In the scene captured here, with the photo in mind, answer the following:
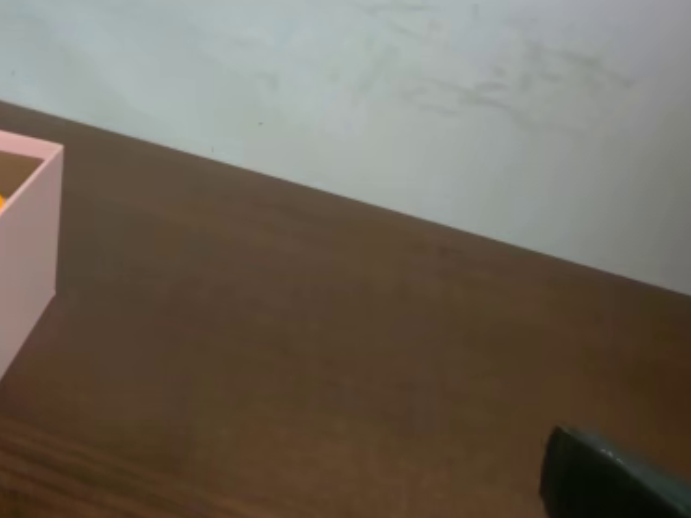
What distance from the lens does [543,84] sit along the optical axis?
57.3 cm

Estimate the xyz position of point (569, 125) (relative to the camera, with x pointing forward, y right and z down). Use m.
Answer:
(0.591, 0.208, -0.127)

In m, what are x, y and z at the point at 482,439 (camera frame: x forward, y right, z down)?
(0.385, 0.081, 0.109)

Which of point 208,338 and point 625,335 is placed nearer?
point 208,338

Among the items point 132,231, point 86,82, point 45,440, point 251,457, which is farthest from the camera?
point 86,82

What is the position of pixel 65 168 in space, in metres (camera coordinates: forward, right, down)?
(0.512, -0.251, -0.082)

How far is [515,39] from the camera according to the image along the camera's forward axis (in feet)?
1.815

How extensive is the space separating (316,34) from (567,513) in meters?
0.530

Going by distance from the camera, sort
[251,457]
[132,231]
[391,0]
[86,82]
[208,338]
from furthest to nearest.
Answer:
[86,82]
[391,0]
[132,231]
[208,338]
[251,457]

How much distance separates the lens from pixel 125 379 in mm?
330

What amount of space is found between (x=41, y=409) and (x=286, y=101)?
391mm

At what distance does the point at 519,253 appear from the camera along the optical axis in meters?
0.639

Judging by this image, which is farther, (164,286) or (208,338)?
(164,286)

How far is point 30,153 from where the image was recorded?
0.313 metres

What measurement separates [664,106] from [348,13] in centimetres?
29.8

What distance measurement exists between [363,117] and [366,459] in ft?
1.174

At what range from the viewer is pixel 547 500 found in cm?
10.2

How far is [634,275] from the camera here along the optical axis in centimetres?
67.1

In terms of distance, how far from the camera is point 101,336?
35.2cm

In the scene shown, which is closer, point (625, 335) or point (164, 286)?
point (164, 286)

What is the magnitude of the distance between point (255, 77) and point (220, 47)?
44mm

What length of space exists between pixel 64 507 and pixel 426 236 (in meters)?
0.427

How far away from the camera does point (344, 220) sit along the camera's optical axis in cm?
58.8
